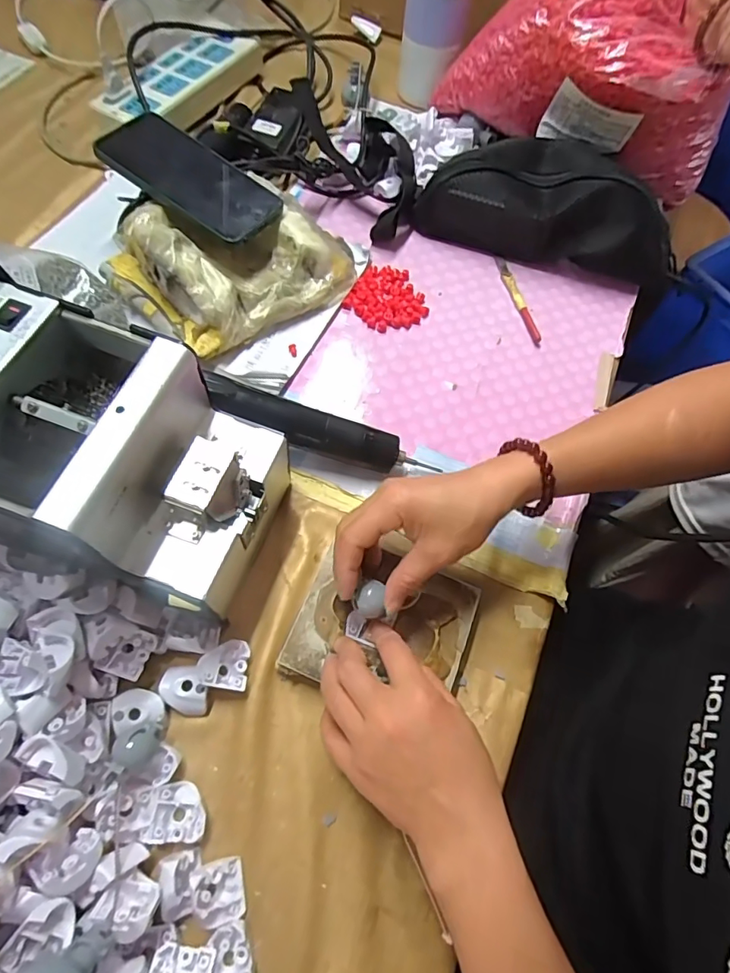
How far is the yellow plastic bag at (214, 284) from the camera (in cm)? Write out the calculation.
Edge pixels: (105, 276), (355, 276)
Real size ≈ 23.9 cm
Apparent size = 355 - 105 = 250 px
Focal length ≈ 500 px
Distance from the camera = focal length · real size / apparent size = 500 · 23.9 / 250 = 47.8 cm
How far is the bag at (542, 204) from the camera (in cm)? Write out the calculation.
Edge pixels: (415, 200), (671, 254)
Real size ≈ 27.3 cm
Apparent size = √((671 - 415)² + (254 - 200)²) = 262 px
Distance from the camera = focal length · real size / apparent size = 500 · 27.3 / 262 = 52.1 cm
